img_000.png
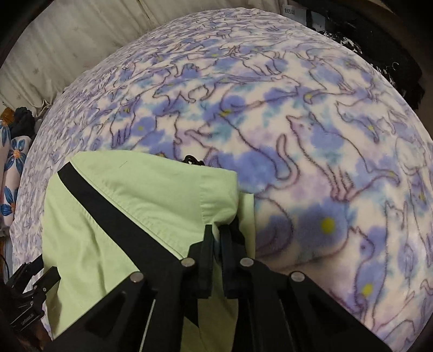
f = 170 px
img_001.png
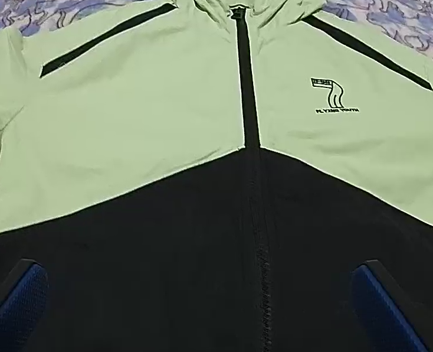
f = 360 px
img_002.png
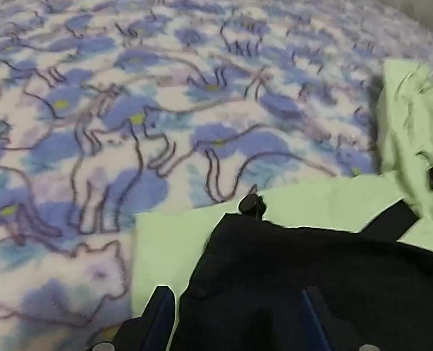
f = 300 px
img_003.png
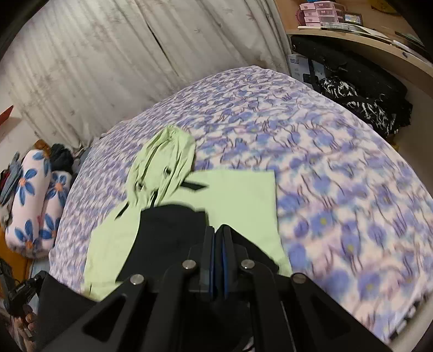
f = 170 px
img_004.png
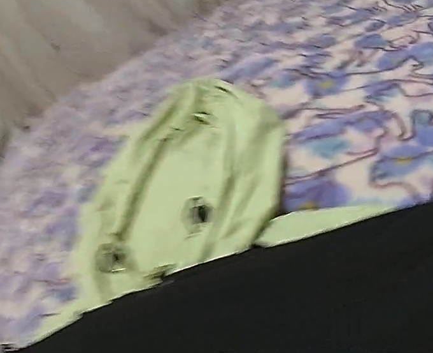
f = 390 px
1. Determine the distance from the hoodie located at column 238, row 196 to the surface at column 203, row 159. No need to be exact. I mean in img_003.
Roughly 189 millimeters.
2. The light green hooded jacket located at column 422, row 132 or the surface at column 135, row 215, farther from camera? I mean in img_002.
The light green hooded jacket located at column 422, row 132.
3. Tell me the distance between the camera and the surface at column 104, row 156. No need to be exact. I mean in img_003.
Roughly 857 millimeters.
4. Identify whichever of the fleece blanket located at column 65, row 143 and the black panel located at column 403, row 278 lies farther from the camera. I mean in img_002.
The fleece blanket.
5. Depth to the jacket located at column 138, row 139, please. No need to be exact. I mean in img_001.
Roughly 342 millimeters.
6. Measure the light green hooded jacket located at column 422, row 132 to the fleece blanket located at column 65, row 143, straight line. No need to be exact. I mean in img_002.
Roughly 373 millimeters.
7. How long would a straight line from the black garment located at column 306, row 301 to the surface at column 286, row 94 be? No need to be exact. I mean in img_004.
Roughly 315 millimeters.
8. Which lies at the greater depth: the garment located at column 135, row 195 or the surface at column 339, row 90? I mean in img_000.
The surface at column 339, row 90.
